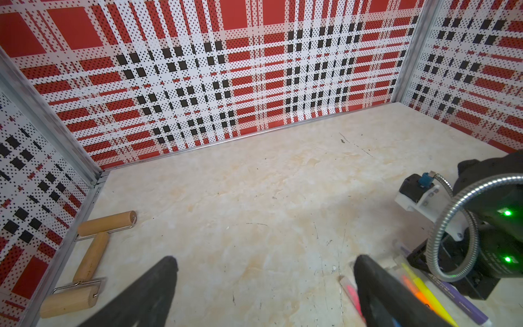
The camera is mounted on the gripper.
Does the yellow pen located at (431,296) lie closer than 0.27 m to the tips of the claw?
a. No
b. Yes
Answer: a
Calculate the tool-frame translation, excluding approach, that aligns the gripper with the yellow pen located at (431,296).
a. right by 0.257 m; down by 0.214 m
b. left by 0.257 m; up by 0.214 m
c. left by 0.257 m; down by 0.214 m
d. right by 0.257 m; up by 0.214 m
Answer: a
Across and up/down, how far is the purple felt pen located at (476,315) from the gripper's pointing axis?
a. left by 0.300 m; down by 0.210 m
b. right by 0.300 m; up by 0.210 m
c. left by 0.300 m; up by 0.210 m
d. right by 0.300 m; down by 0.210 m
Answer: d
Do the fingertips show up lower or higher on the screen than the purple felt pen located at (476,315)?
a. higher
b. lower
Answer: a
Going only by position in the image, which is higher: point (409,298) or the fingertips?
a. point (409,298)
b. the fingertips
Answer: b
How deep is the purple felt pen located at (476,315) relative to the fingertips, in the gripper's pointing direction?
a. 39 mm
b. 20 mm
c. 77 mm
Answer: c
